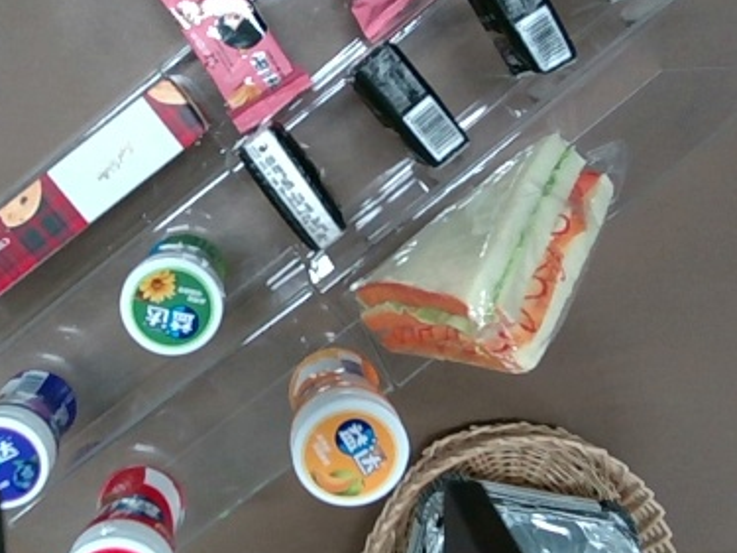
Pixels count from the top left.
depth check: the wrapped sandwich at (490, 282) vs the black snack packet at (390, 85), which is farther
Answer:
The black snack packet
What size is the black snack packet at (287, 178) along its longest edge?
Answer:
0.075 m
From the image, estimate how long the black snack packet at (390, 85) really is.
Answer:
0.072 m
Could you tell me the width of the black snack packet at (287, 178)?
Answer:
0.033 m
